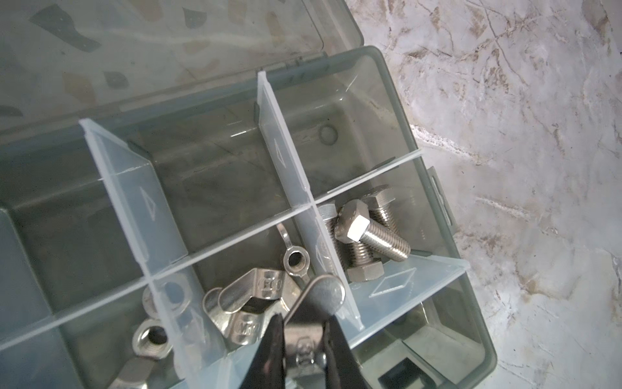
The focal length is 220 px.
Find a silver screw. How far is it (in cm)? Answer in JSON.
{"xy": [357, 229], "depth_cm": 12.5}
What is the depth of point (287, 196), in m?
0.151
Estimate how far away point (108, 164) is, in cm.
8.5
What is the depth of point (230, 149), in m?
0.145
